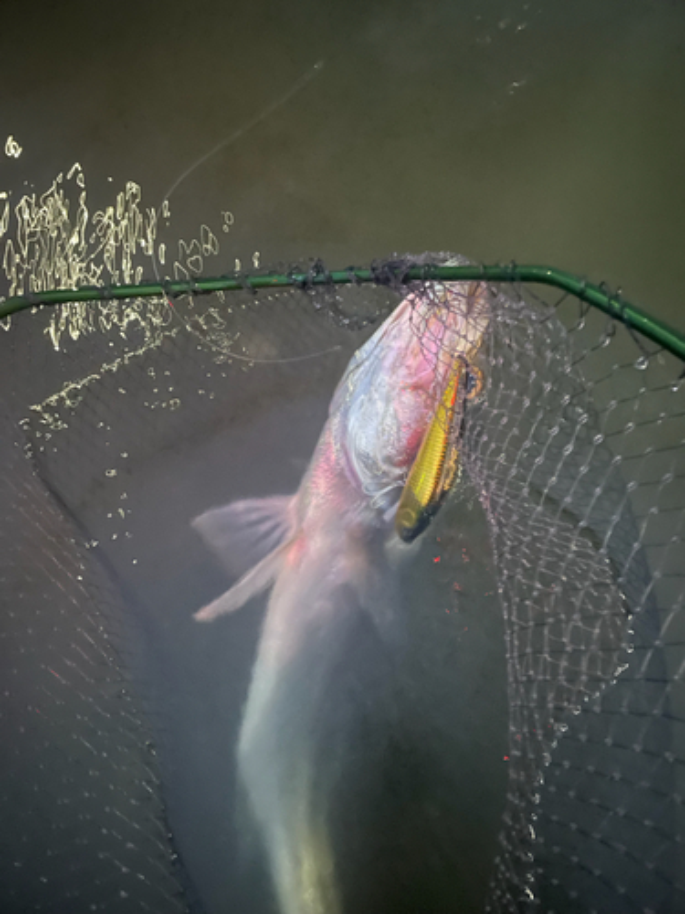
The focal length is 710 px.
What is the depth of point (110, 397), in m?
0.50
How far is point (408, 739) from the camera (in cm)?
43.5
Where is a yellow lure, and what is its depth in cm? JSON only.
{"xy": [433, 461], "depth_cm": 40.3}
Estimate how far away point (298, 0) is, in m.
0.53
